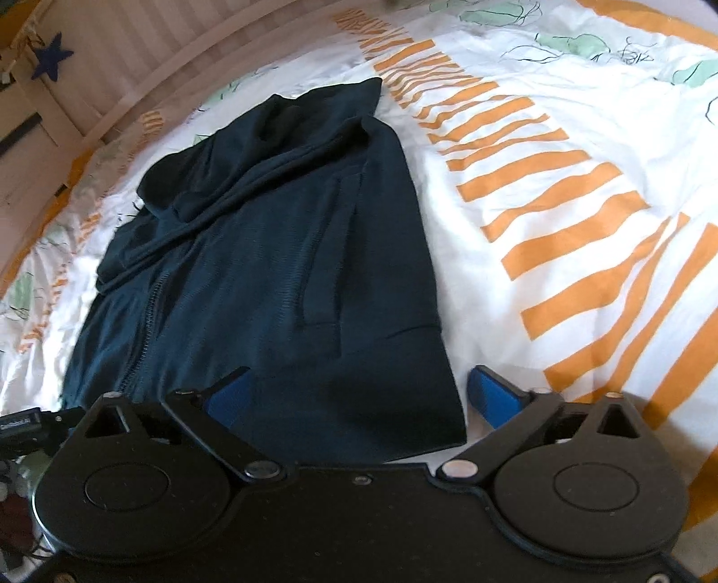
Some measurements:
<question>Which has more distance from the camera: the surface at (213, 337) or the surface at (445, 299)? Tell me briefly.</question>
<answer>The surface at (213, 337) is deeper.</answer>
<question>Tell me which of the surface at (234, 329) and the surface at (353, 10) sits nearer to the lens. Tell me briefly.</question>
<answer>The surface at (234, 329), it seems.</answer>
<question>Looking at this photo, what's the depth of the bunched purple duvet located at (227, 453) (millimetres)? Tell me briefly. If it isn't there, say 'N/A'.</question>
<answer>N/A</answer>
